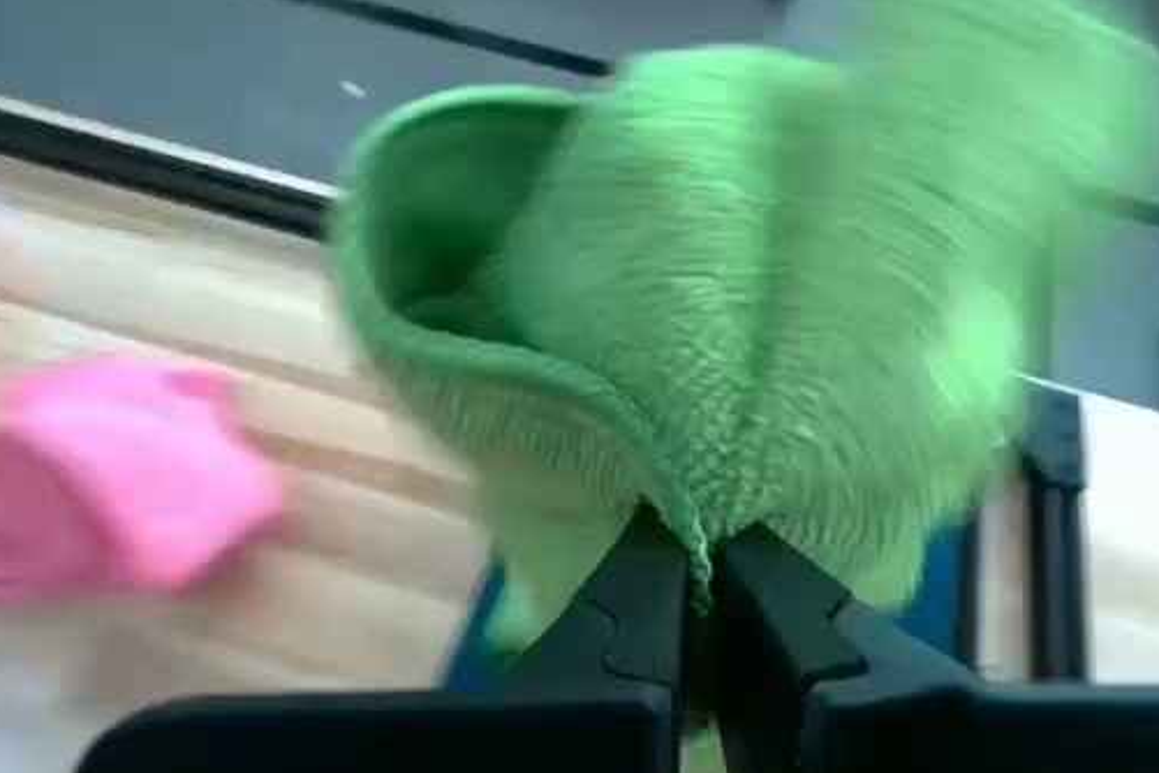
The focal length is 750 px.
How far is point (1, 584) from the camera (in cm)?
33.6
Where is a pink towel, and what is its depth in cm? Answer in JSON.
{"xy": [109, 487], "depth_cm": 30.6}
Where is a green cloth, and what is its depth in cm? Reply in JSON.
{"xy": [699, 274], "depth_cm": 11.4}
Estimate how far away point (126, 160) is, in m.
0.461
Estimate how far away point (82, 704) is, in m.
0.328
